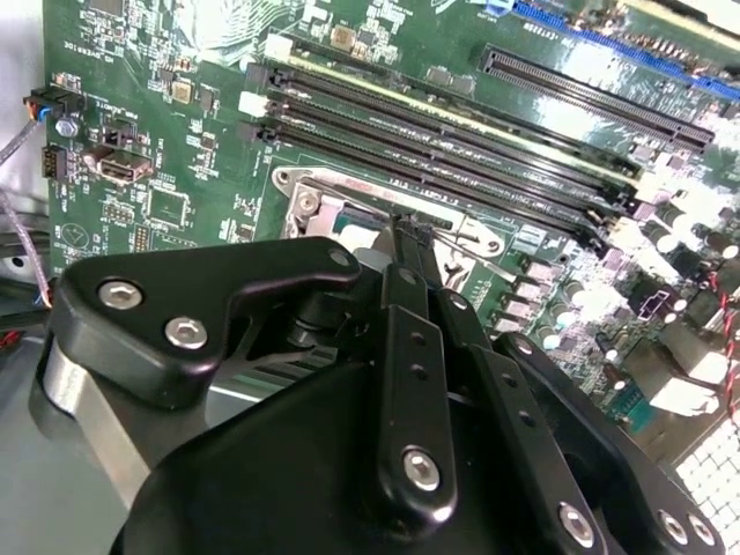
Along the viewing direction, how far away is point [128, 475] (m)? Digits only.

0.066

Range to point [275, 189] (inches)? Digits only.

7.5

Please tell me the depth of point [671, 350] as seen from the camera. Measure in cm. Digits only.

20.9

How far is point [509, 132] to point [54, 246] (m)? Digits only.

0.207

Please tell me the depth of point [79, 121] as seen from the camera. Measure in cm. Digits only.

18.1

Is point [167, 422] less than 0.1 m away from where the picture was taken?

Yes.

